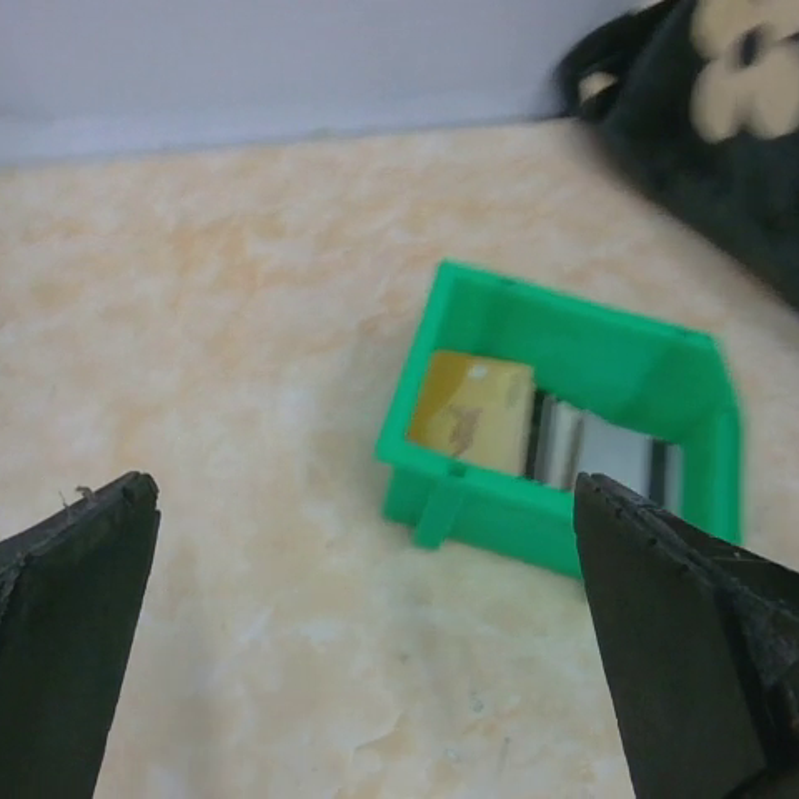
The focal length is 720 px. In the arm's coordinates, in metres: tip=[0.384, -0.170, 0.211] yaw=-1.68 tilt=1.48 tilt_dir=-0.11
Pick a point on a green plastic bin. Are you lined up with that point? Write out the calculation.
Green plastic bin: at (633, 367)
Going straight down, the gripper lands at: (324, 705)
Error right in the picture ≈ 0.152 m
Error up in the picture ≈ 0.156 m
Picture right, in the arm's axes = (cos(yaw), sin(yaw)) = (cos(-1.68), sin(-1.68)) = (-0.109, -0.994)
Picture up, in the arm's axes = (-sin(yaw), cos(yaw)) = (0.994, -0.109)
Move = error right × picture right + error up × picture up = 0.152 × (-0.109, -0.994) + 0.156 × (0.994, -0.109) = (0.138, -0.168) m
Goal = tip + move = (0.384, -0.170) + (0.138, -0.168) = (0.522, -0.338) m
Length of the move = √(0.138² + (-0.168)²) = 0.217 m
Lined up (within 0.02 m)? 0.217 ≥ 0.02, so no
